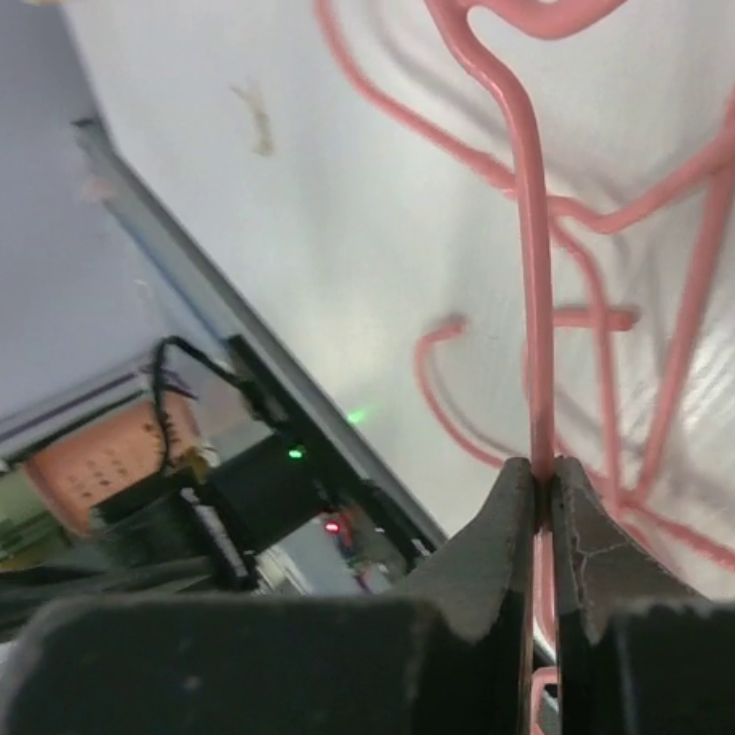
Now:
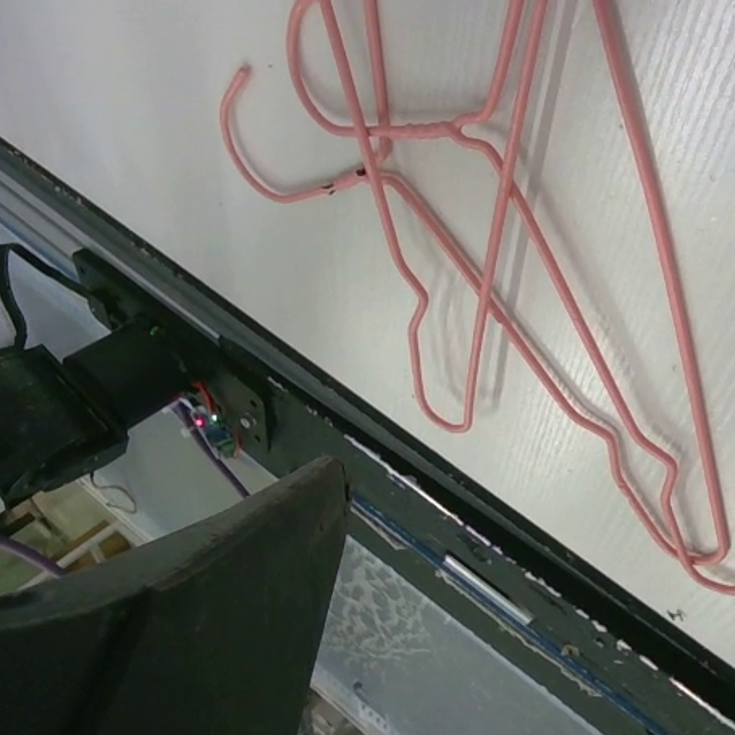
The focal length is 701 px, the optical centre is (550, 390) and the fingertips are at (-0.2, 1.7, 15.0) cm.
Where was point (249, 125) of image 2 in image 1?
[451, 372]
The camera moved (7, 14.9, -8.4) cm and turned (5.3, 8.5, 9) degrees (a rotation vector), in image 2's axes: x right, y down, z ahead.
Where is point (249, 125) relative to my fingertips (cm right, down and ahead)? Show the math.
In image 1: (451, 372)
Lens distortion: small
With the camera's turn undone = (451, 372) rotated by (-5.3, -8.5, -9) degrees = (345, 462)
Shift in y = 462 - 125 = 337 px
Pixels from centre = 462 - 390 = 72 px
Depth = (focal length × move down - pixels from centre × move ahead) / shift = (701 × 14.9 - 72 × (-8.4)) / 337 = (10444.9 - (-604.8)) / 337 = 11049.7 / 337 = 32.8 cm
Right of the camera = (x - centre x) × depth / focal length = (249 - 550) × 32.8 / 701 = -14.1 cm
Down from the camera = (y - centre y) × depth / focal length = (125 - 390) × 32.8 / 701 = -12.4 cm
Offset = (right, down, depth) - fingertips = (-14.1, -12.4, 32.8) - (-0.2, 1.7, 15.0) = (-13.9, -14.1, 17.8) cm
Is that point where the fingertips would close? no
